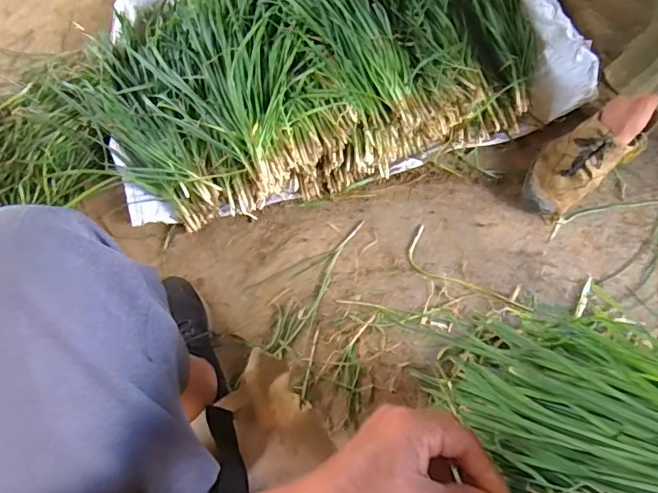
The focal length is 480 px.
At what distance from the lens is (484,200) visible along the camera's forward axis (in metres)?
0.830

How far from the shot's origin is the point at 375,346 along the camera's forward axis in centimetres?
76.3

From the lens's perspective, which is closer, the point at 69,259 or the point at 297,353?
the point at 69,259

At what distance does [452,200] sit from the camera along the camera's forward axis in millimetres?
830

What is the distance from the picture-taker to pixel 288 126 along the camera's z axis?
723 mm

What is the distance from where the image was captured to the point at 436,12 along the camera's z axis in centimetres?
80.4

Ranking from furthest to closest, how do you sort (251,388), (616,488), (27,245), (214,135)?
(214,135), (251,388), (27,245), (616,488)

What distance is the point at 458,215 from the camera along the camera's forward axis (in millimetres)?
821

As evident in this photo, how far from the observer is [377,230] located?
2.680 ft

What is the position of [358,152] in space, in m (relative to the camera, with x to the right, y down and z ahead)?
(0.048, -0.152, 0.757)

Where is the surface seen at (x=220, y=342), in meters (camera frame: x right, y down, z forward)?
(-0.171, 0.150, 0.762)

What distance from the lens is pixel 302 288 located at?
0.791 meters

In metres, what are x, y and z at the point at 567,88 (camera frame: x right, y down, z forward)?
(0.428, -0.284, 0.839)

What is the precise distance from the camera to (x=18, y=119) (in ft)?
2.750

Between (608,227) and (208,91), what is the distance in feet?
2.318

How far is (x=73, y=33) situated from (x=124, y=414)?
2.788ft

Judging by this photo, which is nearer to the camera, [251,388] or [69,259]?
[69,259]

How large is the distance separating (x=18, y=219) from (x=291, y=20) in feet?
1.863

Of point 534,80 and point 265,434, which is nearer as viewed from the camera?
point 265,434

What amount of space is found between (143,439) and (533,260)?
663mm

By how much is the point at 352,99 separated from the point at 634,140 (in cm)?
47.3

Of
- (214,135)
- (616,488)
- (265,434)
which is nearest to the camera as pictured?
(616,488)

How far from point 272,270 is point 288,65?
1.084 ft
